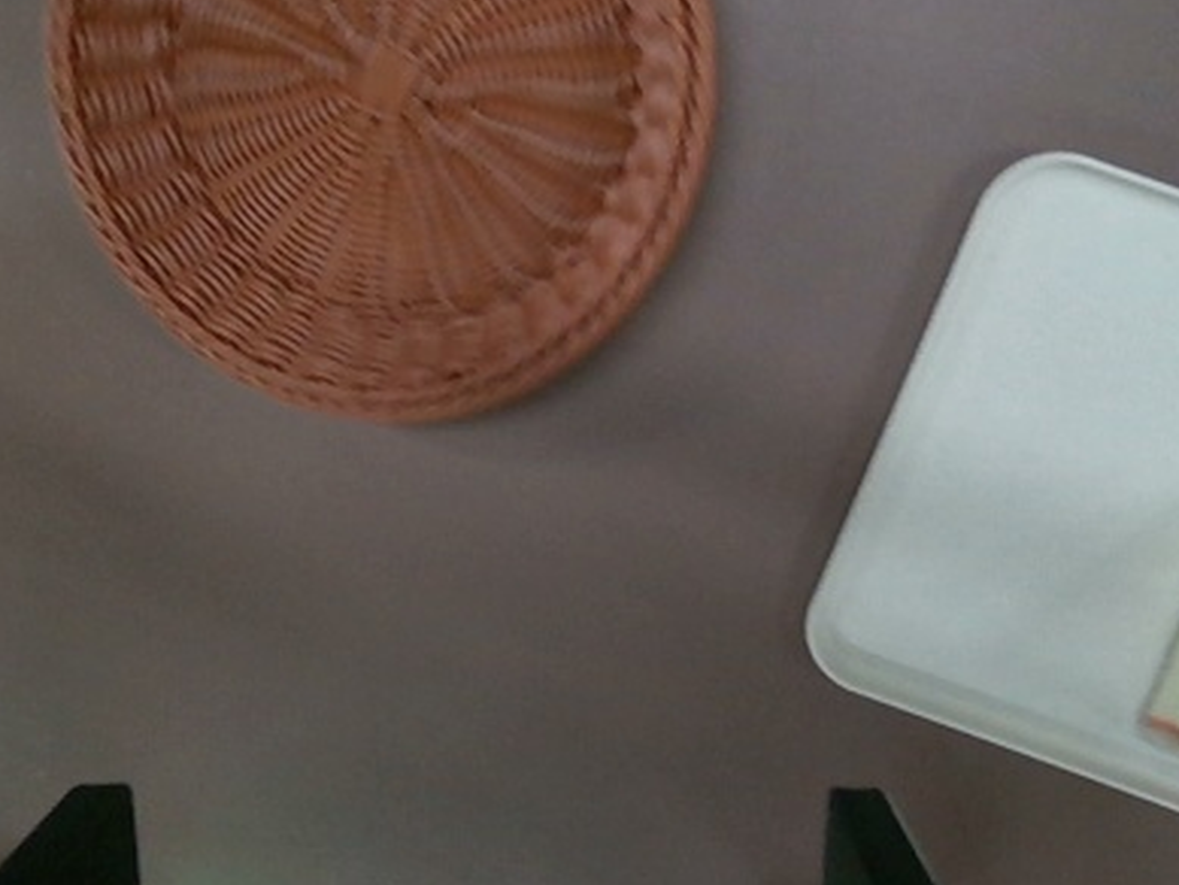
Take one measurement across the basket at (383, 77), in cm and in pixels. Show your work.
Real span ≈ 29.0 cm
Edge pixels: (50, 59), (713, 59)
Apparent span = 713 - 50 = 663 px
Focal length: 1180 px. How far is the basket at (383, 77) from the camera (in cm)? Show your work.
Depth = focal length * real span / apparent span = 1180 * 29.0 / 663 = 51.6 cm
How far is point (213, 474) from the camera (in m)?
0.61
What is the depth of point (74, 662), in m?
0.65
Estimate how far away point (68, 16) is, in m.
0.51
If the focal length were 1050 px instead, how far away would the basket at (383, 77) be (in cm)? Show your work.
Depth = focal length * real span / apparent span = 1050 * 29.0 / 663 = 45.9 cm
